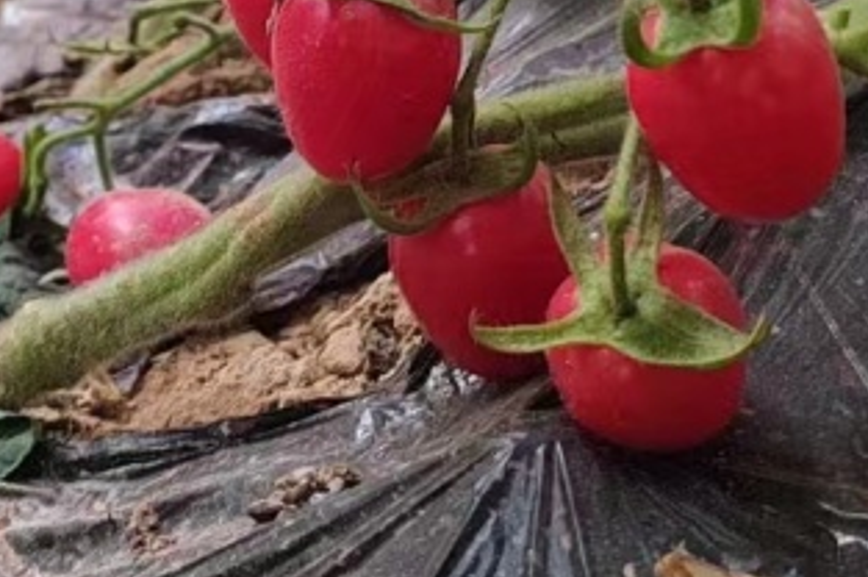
| width of the ripening tomato located at (750, 112) | 2.9 cm |
| camera depth of the ripening tomato located at (750, 112) | 25.7 cm |
